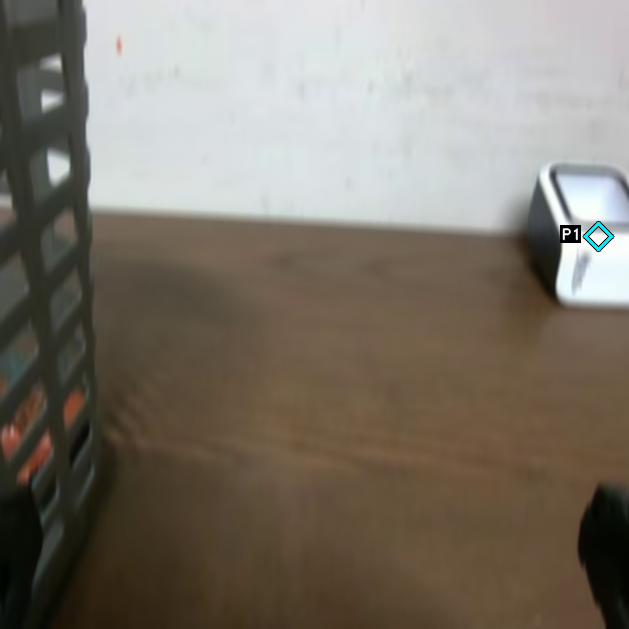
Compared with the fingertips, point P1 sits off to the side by nine inches to the right.
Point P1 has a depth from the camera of eighteen inches.
